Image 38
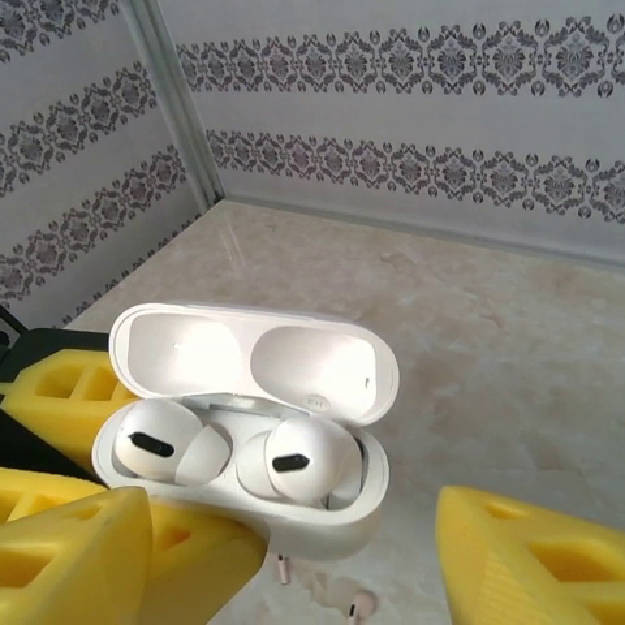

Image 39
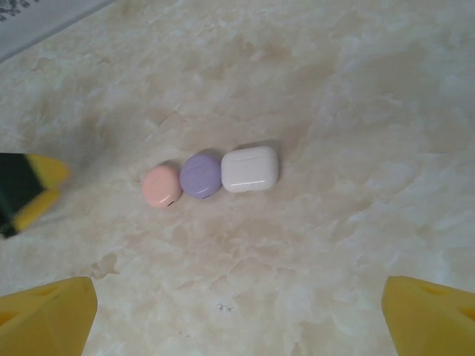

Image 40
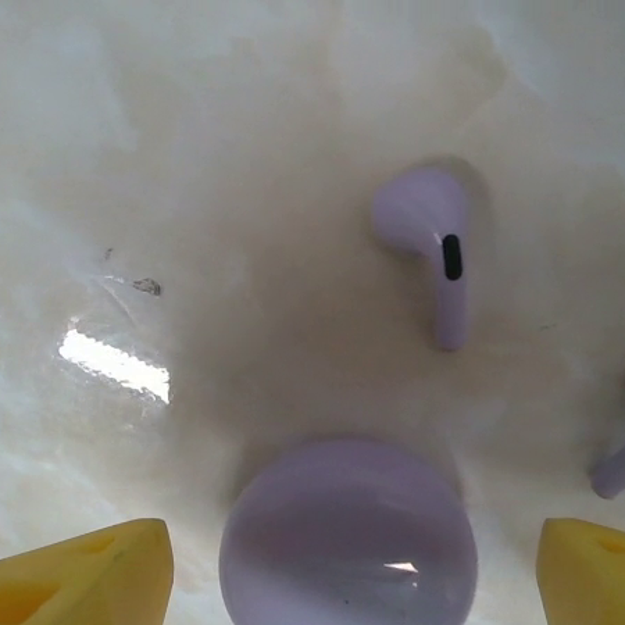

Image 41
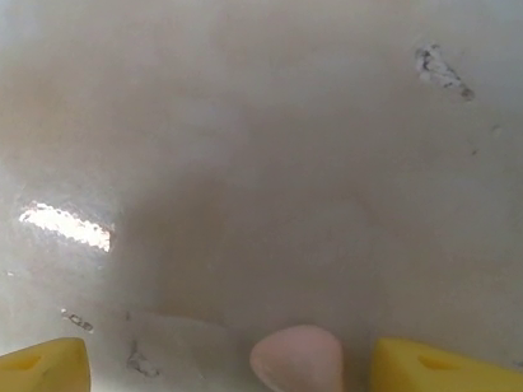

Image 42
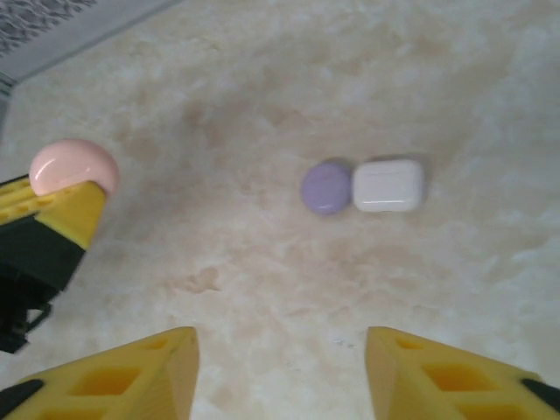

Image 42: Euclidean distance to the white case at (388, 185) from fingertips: 8.7 in
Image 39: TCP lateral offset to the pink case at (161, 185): left: 3.3 in
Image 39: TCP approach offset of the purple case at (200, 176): 8.3 in
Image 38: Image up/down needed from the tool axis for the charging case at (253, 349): up
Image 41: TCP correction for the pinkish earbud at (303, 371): right: 0.5 in / down: 0.1 in
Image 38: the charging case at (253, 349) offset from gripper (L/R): left: 0.3 in
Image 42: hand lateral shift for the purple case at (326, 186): right: 1.7 in
